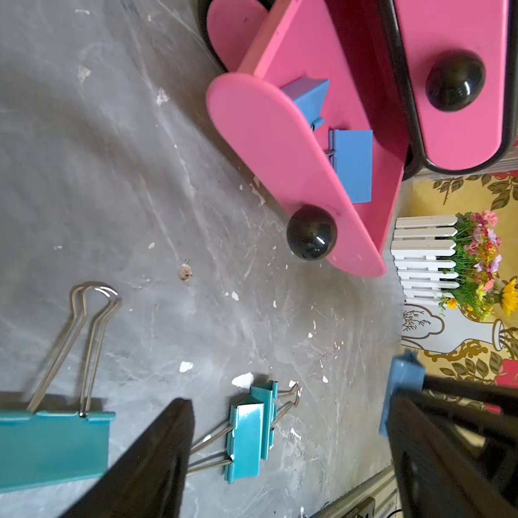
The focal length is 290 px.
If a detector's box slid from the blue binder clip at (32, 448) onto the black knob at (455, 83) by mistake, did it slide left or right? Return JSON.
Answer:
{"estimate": "right"}
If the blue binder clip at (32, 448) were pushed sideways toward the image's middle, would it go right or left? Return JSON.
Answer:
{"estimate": "right"}
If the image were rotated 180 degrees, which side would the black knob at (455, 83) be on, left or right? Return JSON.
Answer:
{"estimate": "left"}
